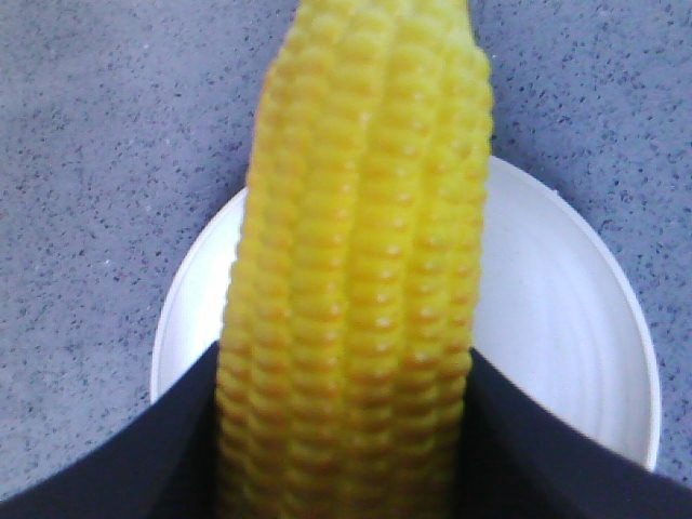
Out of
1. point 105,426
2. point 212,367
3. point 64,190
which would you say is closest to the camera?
point 212,367

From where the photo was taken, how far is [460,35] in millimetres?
87

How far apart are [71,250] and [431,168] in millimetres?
249

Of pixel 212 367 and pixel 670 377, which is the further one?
pixel 670 377

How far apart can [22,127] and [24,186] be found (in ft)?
0.112

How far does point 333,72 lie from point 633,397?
0.589ft

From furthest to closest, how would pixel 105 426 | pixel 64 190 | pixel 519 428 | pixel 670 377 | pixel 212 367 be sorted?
pixel 64 190
pixel 105 426
pixel 670 377
pixel 212 367
pixel 519 428

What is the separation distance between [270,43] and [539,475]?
0.248 m

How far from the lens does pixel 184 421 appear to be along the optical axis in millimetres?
80

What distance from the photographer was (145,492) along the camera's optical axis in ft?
0.207

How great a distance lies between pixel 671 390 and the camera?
0.696 feet

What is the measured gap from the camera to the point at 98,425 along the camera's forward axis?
26.2 centimetres

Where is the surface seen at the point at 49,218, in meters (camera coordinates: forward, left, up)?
(0.284, 0.151, 0.008)

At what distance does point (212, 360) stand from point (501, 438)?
52 millimetres

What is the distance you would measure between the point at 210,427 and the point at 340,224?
0.132 ft

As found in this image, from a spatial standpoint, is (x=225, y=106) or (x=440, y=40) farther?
(x=225, y=106)

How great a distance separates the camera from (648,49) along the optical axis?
0.753 feet

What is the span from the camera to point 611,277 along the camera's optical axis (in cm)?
19.8

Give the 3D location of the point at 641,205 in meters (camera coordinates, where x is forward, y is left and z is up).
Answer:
(0.222, -0.128, 0.011)

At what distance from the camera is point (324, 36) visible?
0.275 ft

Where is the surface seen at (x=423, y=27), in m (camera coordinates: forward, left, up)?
(0.084, -0.014, 0.032)

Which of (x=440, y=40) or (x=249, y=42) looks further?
(x=249, y=42)

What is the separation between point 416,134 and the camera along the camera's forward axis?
8.0 cm
